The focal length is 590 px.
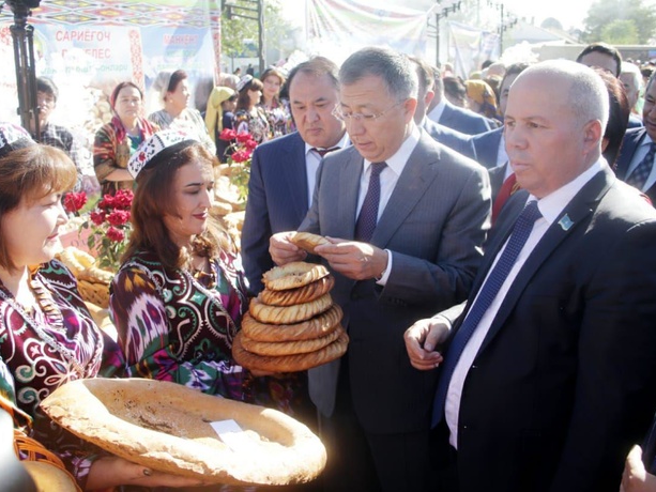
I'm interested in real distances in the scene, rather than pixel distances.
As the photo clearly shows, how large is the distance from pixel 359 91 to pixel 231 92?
736 centimetres

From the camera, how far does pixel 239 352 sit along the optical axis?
222 centimetres

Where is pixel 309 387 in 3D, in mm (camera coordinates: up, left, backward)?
(-707, 91, -2954)

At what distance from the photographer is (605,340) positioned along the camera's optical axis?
5.56 ft

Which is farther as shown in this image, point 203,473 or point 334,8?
point 334,8

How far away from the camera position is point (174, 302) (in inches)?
92.5

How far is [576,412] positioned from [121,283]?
5.51 feet

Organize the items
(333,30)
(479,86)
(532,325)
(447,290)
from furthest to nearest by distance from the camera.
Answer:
(333,30) > (479,86) > (447,290) > (532,325)

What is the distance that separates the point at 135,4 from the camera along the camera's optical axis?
7.93 metres

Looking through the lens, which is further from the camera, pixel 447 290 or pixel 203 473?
pixel 447 290

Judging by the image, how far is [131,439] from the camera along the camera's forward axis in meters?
1.46

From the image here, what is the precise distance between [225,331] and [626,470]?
1.55 m

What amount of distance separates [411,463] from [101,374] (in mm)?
1384

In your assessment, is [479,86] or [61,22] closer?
[61,22]

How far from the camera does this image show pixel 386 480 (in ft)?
8.76

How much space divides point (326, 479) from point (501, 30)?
1273 inches

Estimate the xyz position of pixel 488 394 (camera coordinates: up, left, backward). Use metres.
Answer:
(-0.49, -0.53, -1.98)

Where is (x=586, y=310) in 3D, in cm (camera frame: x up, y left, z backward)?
(-19, -75, -175)

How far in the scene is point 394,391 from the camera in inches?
101

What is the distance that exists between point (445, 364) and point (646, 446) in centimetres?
77

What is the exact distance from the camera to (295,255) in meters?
2.54

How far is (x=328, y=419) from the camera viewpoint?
114 inches

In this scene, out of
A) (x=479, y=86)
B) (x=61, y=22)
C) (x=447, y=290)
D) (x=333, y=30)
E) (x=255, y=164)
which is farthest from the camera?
(x=333, y=30)
